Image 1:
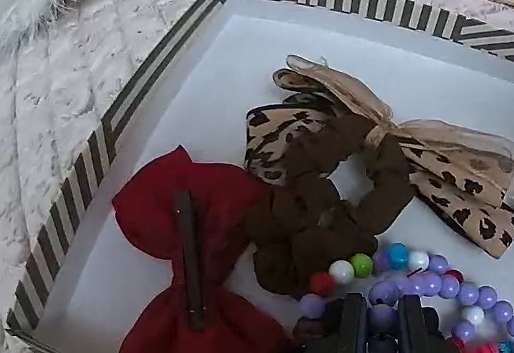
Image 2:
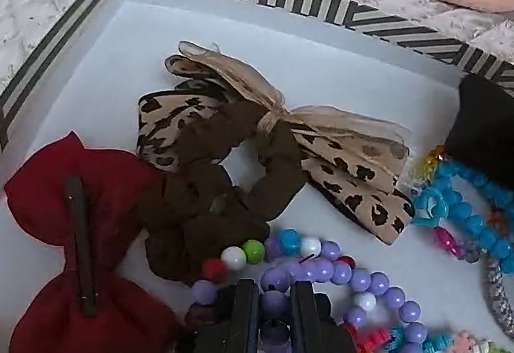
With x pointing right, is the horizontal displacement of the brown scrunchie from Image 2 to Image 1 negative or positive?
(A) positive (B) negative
A
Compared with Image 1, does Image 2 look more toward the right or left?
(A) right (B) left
A
